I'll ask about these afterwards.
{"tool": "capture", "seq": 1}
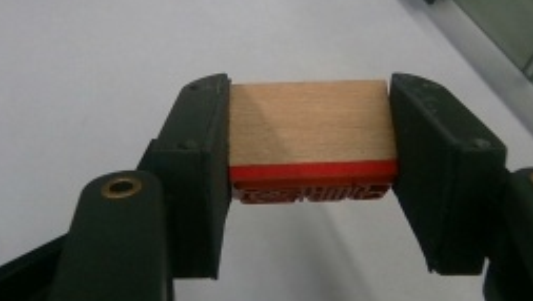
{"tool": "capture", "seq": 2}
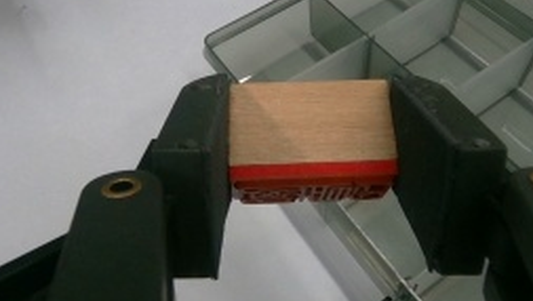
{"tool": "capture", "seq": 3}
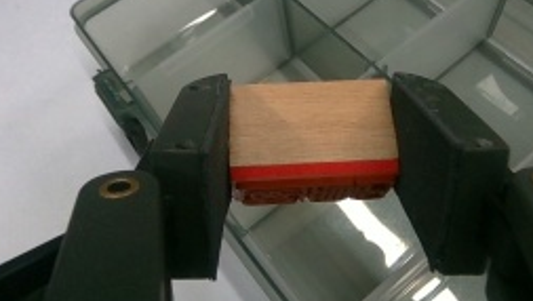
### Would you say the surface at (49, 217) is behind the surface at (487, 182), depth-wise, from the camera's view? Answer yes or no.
yes

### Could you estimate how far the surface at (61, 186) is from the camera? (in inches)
7.3

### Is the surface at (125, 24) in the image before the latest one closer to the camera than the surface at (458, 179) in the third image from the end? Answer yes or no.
no

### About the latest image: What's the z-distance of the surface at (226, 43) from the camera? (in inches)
6.4

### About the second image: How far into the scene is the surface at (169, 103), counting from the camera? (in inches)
10.2

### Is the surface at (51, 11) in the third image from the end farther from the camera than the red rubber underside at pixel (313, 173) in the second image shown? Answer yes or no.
yes

